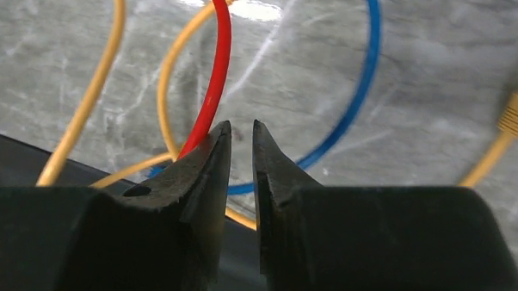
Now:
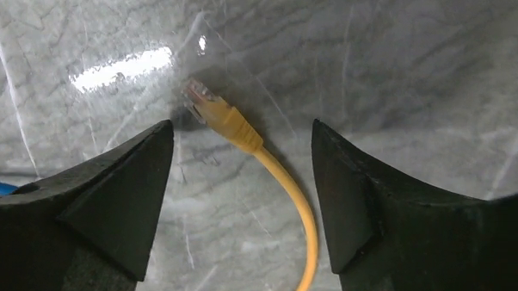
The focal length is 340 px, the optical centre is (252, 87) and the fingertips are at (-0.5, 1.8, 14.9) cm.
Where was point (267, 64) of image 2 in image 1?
out of view
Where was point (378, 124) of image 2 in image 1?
out of view
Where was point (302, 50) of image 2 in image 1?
out of view
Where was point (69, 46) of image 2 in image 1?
out of view
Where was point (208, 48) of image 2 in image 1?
out of view
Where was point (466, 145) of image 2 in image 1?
out of view
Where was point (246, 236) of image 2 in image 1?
[450, 113]
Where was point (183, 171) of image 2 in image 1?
[468, 12]
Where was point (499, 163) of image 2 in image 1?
out of view
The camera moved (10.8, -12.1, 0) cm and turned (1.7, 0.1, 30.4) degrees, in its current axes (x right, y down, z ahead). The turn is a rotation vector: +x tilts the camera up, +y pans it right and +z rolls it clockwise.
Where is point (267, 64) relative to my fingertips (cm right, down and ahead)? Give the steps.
In image 1: out of view, so can't triangulate
Estimated depth: about 13.7 cm
Right of the camera = (x - centre x) * depth / focal length = (267 - 252) * 13.7 / 340 = 0.6 cm
Down from the camera = (y - centre y) * depth / focal length = (64 - 87) * 13.7 / 340 = -0.9 cm
From the fingertips = (right, down, depth) - fingertips = (0.6, -0.9, 13.7) - (-0.5, 1.8, 14.9) = (1.1, -2.7, -1.2) cm
Would closing now pinch that exact spot? no
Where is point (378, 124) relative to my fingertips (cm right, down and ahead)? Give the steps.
In image 1: out of view, so can't triangulate
Estimated depth: about 14.9 cm
Right of the camera = (x - centre x) * depth / focal length = (378 - 252) * 14.9 / 340 = 5.5 cm
Down from the camera = (y - centre y) * depth / focal length = (124 - 87) * 14.9 / 340 = 1.6 cm
From the fingertips = (right, down, depth) - fingertips = (5.5, 1.6, 14.9) - (-0.5, 1.8, 14.9) = (6.0, -0.2, 0.0) cm
Would closing now pinch that exact spot? no
